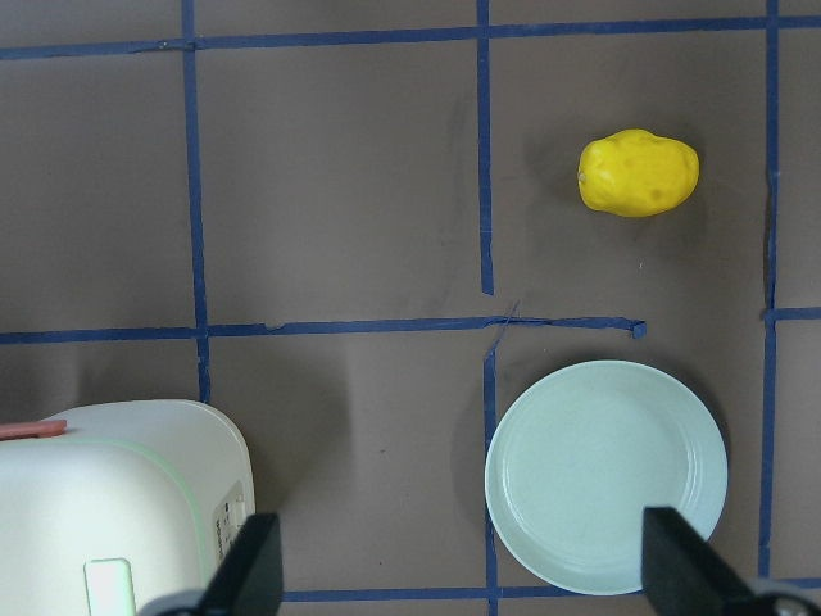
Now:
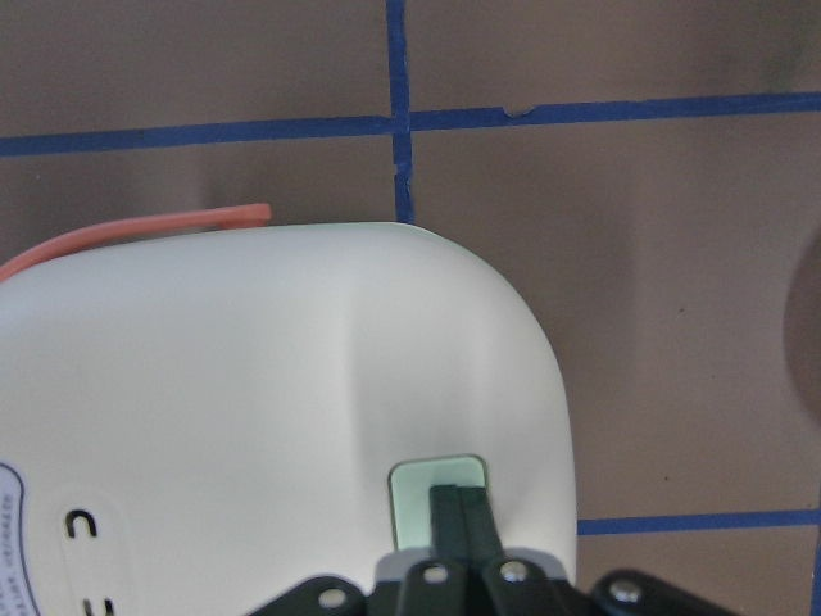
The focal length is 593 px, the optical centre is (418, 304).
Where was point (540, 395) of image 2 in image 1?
[180, 527]
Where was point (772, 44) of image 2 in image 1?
[429, 289]
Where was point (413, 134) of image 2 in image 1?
[209, 338]
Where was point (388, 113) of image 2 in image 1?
[193, 326]
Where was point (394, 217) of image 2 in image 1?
[197, 391]
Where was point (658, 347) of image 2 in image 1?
[369, 475]
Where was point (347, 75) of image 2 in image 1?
[168, 303]
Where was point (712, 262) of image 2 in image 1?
[401, 421]
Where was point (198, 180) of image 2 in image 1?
[76, 363]
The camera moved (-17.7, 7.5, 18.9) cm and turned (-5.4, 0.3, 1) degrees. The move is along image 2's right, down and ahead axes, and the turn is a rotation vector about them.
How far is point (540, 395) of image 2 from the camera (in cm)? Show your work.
Same point in image 1: (180, 527)
Lens distortion: small
With the camera's turn undone = (180, 527) rotated by (5.4, -0.3, -1) degrees = (187, 470)
Disparity in x = 187 − 540 = -353 px
Pixels from centre = 187 − 418 = -231 px
Depth = (focal length × move right − pixels from centre × move ahead) / disparity = (593 × (-17.7) − (-231) × 18.9) / (-353) = (-10496.1 − (-4365.9)) / (-353) = -6130.2 / (-353) = 17.4 cm
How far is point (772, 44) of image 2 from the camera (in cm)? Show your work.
Same point in image 1: (429, 289)
Lens distortion: small
With the camera's turn undone = (429, 289) rotated by (5.4, -0.3, -1) degrees = (425, 233)
Disparity in x = 425 − 772 = -347 px
Pixels from centre = 425 − 418 = 7 px
Depth = (focal length × move right − pixels from centre × move ahead) / disparity = (593 × (-17.7) − 7 × 18.9) / (-347) = (-10496.1 − 132.3) / (-347) = -10628.4 / (-347) = 30.6 cm
